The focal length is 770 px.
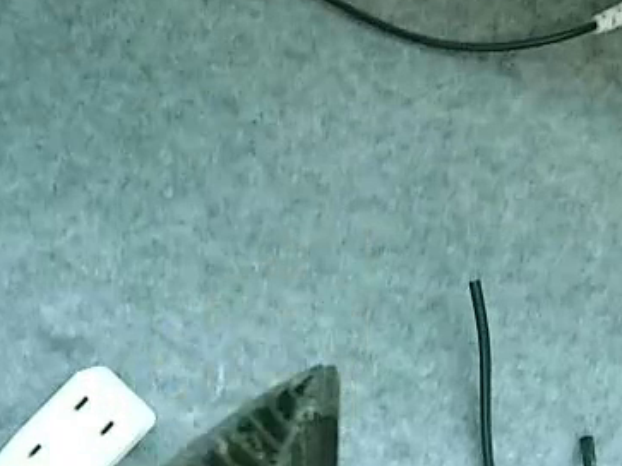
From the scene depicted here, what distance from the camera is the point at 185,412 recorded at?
0.946 feet

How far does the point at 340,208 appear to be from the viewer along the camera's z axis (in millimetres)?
304

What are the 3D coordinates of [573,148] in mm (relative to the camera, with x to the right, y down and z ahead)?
(108, -35, 310)

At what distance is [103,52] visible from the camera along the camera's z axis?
316mm

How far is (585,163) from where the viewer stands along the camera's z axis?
0.309 m

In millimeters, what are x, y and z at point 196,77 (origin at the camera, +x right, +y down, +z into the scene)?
(-45, -62, 315)

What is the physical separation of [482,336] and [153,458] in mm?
127

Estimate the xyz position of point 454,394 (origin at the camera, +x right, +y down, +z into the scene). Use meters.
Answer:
(0.055, 0.062, 0.290)

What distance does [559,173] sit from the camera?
1.009 feet

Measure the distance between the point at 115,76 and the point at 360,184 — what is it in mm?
104

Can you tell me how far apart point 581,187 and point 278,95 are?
0.423ft

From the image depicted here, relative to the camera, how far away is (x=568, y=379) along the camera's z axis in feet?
0.956

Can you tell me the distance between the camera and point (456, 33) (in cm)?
32.0

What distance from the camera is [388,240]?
0.302 meters

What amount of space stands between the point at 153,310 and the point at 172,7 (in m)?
0.122

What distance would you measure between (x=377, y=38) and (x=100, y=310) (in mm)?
153

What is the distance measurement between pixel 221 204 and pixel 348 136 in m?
0.057

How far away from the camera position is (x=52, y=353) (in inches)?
11.51
